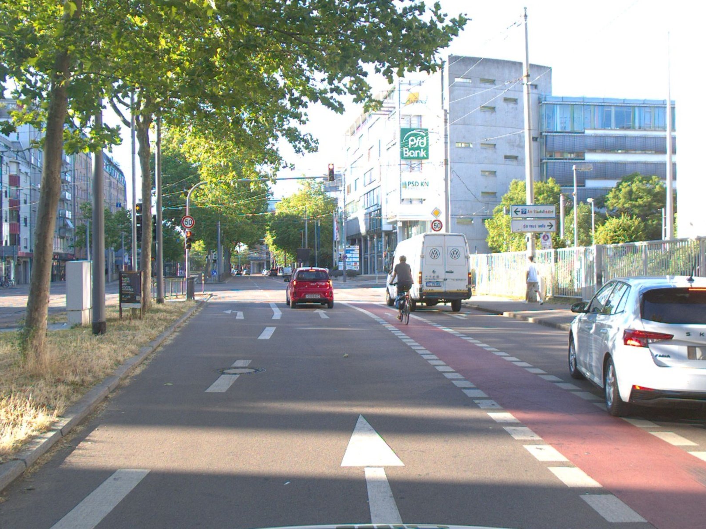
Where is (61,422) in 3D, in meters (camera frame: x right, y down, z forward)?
(-2.67, 1.39, 6.56)

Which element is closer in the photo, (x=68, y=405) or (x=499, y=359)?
(x=68, y=405)

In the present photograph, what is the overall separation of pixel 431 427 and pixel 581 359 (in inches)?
144

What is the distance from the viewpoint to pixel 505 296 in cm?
3161

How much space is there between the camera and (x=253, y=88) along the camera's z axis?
1053cm

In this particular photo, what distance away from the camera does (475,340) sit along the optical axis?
584 inches

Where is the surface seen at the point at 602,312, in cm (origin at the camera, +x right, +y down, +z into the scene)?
(315, 58, 899)

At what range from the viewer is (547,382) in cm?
941

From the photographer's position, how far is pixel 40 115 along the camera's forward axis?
34.7 ft

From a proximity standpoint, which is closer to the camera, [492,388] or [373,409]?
[373,409]

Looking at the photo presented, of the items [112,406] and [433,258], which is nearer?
[112,406]

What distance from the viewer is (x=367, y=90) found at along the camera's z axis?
11.8 meters

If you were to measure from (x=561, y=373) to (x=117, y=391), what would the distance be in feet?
20.0

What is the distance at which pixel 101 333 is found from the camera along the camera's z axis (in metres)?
14.1

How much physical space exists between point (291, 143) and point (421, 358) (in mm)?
11399

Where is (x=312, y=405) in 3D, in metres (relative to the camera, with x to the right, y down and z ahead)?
(-0.44, 1.46, 7.75)

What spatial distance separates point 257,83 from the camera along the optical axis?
34.4 feet

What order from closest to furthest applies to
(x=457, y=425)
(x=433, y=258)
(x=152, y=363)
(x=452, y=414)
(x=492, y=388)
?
(x=457, y=425)
(x=452, y=414)
(x=492, y=388)
(x=152, y=363)
(x=433, y=258)

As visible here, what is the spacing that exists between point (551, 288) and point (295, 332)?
1529cm

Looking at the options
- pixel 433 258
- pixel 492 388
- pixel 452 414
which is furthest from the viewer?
pixel 433 258

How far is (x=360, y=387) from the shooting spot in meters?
8.95

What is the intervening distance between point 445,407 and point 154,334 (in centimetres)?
835

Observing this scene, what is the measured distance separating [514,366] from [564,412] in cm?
327
